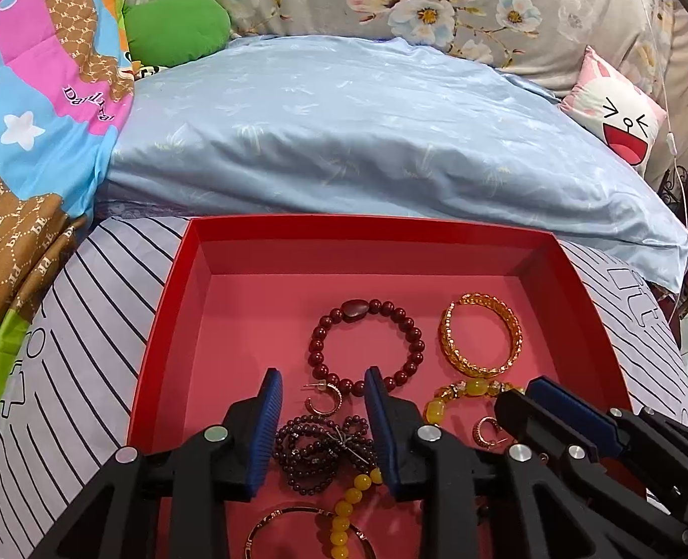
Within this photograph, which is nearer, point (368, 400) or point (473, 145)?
point (368, 400)

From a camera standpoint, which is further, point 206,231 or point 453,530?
point 206,231

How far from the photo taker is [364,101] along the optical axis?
0.357 metres

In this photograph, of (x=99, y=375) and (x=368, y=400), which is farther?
(x=99, y=375)

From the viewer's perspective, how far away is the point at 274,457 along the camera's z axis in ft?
0.410

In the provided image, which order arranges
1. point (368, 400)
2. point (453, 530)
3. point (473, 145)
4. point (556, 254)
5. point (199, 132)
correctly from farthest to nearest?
point (473, 145), point (199, 132), point (556, 254), point (368, 400), point (453, 530)

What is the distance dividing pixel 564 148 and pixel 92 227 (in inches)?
28.57

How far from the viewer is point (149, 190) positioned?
0.288m

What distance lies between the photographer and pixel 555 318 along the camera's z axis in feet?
0.583

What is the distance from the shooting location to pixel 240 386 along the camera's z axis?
0.149m

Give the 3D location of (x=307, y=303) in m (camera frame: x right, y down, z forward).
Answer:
(-0.022, 0.015, 0.186)

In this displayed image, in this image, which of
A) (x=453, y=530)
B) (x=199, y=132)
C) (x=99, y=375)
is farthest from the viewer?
(x=199, y=132)

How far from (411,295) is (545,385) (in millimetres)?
104

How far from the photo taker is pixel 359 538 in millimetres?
104

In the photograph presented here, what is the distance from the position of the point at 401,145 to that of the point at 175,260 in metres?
0.242

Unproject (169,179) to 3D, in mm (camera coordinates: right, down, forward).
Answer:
(-185, -110, 281)

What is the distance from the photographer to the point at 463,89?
530 mm

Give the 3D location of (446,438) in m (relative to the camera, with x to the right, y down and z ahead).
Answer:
(0.028, 0.042, 0.072)

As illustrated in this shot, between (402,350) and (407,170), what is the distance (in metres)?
0.204

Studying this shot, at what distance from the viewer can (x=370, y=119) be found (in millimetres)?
313

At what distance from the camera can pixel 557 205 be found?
32.1 centimetres

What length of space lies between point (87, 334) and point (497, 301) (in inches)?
11.22

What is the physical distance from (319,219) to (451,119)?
30.6 cm
